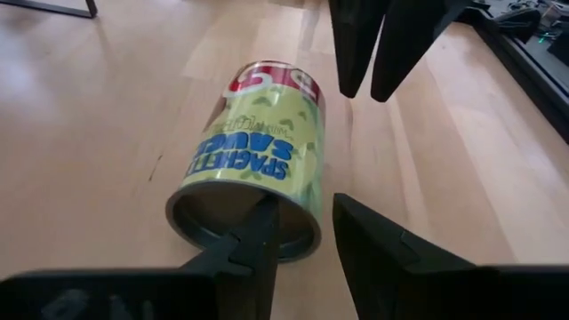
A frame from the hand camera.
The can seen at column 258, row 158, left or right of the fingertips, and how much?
0.020 metres left
